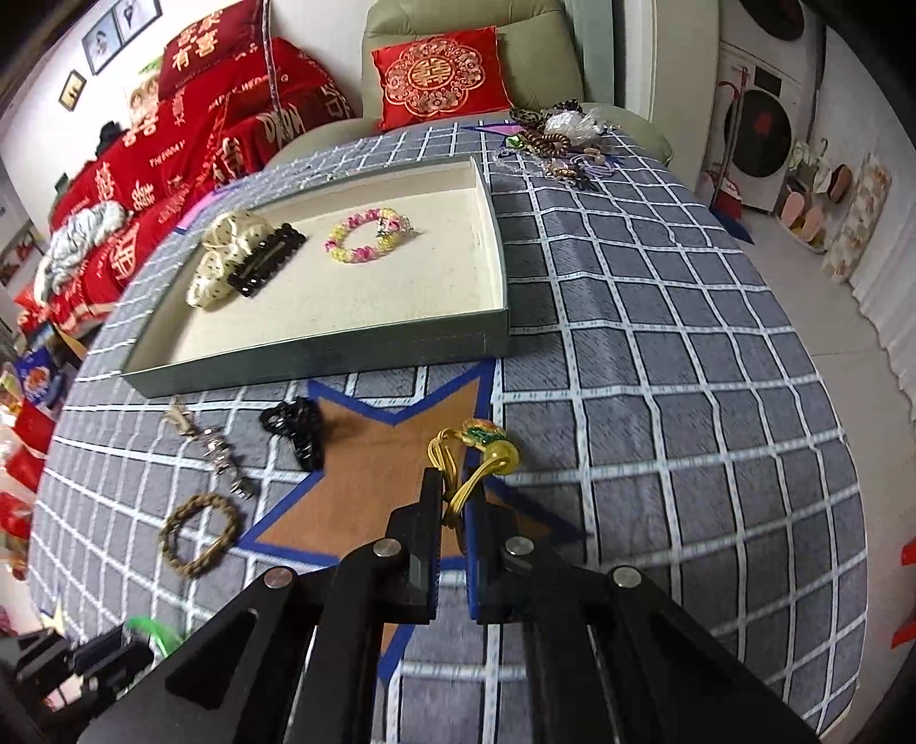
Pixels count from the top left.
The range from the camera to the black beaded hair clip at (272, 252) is ten inches.
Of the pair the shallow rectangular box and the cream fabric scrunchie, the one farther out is the cream fabric scrunchie.
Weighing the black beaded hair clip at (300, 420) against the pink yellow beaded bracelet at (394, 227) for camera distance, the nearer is the black beaded hair clip.
